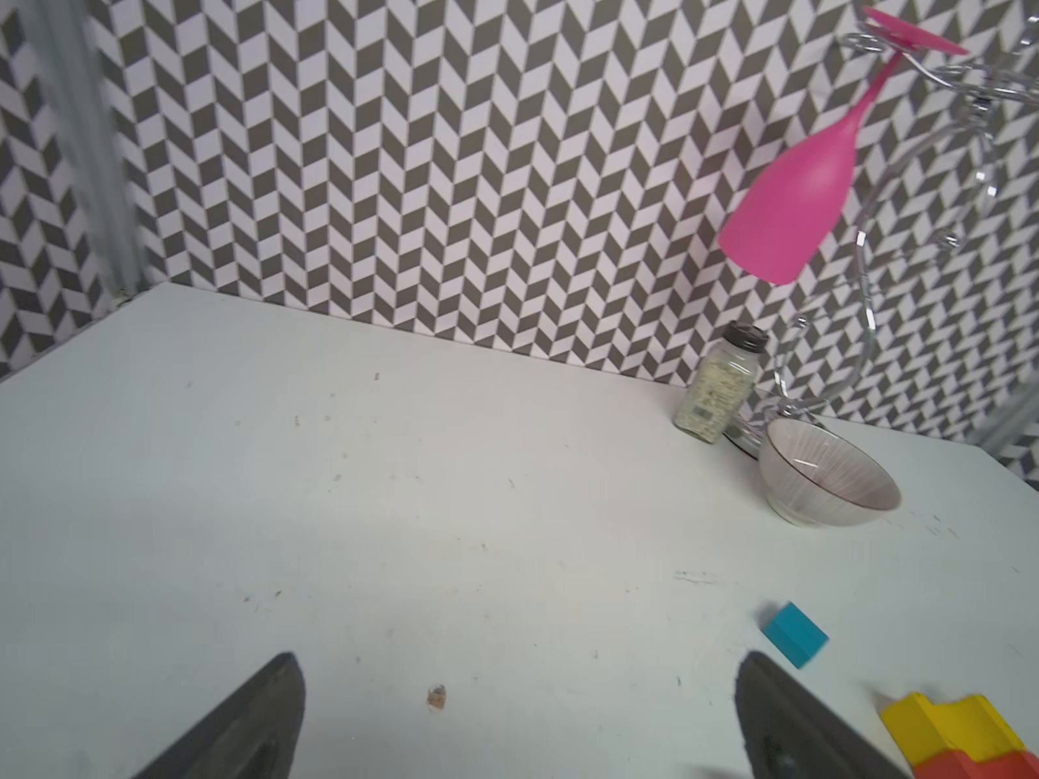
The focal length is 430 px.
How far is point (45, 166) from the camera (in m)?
0.38
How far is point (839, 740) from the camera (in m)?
0.07
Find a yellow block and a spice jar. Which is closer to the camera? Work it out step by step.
Yellow block: pixel (967, 726), depth: about 26.2 cm
Spice jar: pixel (729, 369), depth: about 43.3 cm
Compare the depths: 26.2 < 43.3
Answer: yellow block
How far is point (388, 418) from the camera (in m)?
0.38
